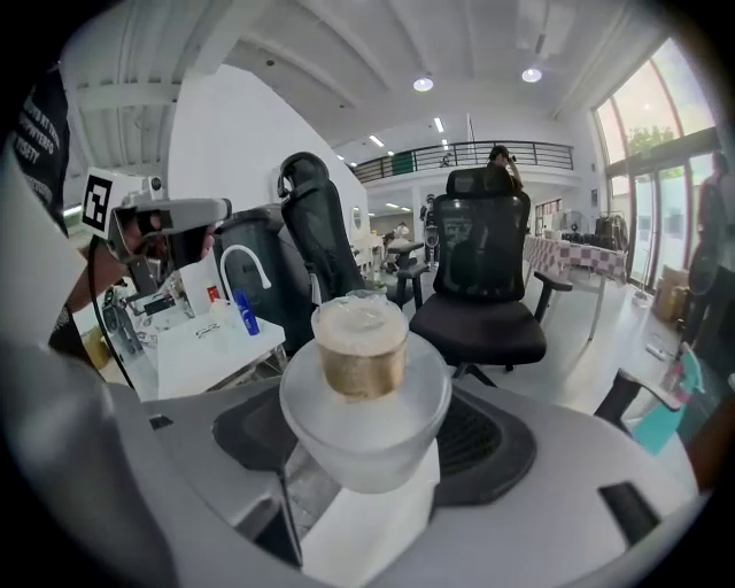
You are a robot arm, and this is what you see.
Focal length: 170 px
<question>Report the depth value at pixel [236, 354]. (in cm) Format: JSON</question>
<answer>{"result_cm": 51.3}</answer>
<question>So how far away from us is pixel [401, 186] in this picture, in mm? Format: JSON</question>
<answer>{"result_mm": 5486}</answer>
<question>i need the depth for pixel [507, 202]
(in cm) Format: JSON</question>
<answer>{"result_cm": 68.6}</answer>
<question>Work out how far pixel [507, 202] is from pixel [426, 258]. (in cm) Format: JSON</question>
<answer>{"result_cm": 348.1}</answer>
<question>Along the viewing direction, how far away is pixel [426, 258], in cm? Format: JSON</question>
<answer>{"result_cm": 407.5}</answer>
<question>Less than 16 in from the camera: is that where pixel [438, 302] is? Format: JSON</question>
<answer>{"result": false}</answer>
